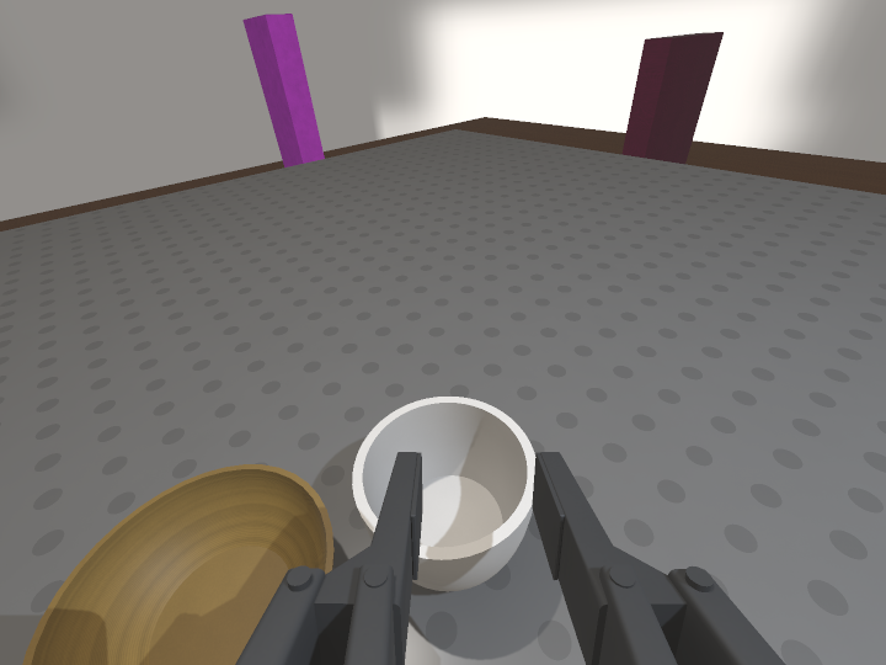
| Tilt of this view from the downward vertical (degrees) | 53° |
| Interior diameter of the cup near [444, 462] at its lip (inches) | 2.9 inches |
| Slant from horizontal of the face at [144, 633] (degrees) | 34° |
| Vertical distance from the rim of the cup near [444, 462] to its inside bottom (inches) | 2.1 inches |
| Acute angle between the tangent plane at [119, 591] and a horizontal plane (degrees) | 53° |
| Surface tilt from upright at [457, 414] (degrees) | 1° |
